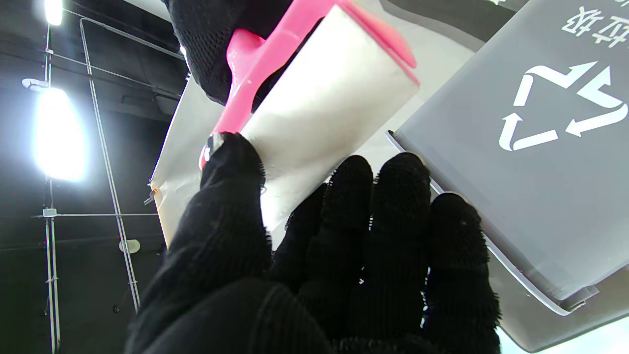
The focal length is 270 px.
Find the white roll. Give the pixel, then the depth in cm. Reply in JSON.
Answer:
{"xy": [325, 108], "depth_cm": 9.2}

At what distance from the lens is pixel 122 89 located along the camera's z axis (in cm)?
393.3

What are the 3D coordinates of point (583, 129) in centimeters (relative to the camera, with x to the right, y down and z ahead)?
(20.2, -4.0, 19.3)

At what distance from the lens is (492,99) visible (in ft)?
0.80

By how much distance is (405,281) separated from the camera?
9.2 cm

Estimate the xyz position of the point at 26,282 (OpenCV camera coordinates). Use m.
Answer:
(-2.071, 0.727, 1.939)

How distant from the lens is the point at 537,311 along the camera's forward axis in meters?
0.38

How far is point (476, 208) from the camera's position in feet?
0.75

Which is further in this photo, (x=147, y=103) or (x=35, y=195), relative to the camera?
(x=147, y=103)

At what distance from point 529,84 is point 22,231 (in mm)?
3135

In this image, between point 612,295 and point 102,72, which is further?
point 102,72

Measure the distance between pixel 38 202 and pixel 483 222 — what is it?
127.66 inches

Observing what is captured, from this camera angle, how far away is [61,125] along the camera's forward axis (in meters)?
2.81

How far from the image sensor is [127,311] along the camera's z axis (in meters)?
2.25

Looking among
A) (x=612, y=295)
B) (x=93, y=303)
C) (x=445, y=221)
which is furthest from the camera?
(x=93, y=303)

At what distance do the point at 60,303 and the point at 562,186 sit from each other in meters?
2.89

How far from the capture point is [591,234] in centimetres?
18.0

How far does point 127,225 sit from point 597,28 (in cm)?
327.3
